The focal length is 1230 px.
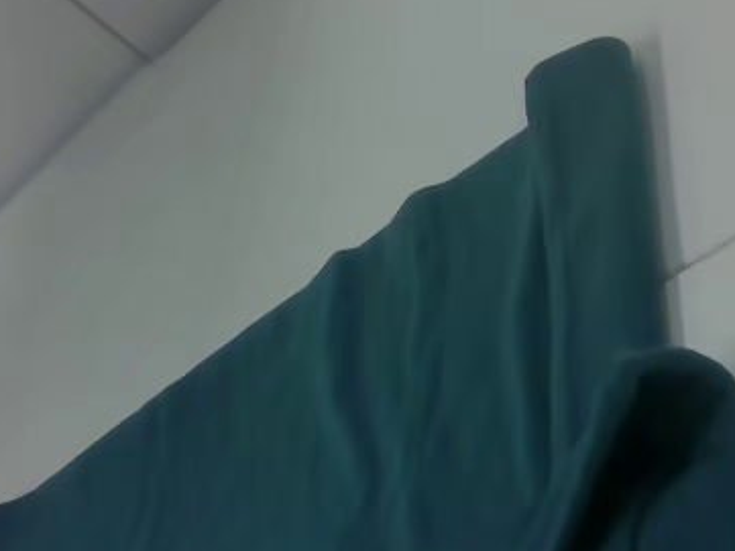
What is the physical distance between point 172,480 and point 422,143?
8.18 inches

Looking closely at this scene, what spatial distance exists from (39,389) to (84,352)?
0.05 metres

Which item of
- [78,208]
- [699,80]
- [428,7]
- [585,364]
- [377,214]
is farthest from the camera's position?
[78,208]

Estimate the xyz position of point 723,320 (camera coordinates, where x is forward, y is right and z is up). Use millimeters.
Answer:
(386, 110, -14)

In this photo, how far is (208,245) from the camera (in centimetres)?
74.5

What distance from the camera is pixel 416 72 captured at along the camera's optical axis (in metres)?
0.66

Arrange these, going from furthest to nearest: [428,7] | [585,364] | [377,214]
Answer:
[428,7] → [377,214] → [585,364]

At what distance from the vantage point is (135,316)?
0.78 metres

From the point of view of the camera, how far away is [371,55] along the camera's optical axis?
714 mm

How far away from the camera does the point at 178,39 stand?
1047mm

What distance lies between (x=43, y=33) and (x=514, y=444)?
2.492ft

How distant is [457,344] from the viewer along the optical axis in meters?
0.48

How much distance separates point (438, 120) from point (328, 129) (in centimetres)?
11.2

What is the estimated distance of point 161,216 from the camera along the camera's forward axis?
0.84 metres

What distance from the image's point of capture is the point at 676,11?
0.50m

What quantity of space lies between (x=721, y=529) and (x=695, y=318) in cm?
9.6

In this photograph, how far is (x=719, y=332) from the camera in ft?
1.26

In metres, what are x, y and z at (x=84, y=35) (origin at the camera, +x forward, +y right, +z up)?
(1.055, -0.240, 0.203)

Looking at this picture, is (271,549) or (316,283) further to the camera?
(316,283)

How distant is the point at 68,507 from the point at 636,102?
39.8 cm

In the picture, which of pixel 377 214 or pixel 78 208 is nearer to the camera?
pixel 377 214

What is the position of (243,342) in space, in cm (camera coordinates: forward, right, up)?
(63.2, -6.4, -3.5)

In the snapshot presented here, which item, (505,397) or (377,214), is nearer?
(505,397)
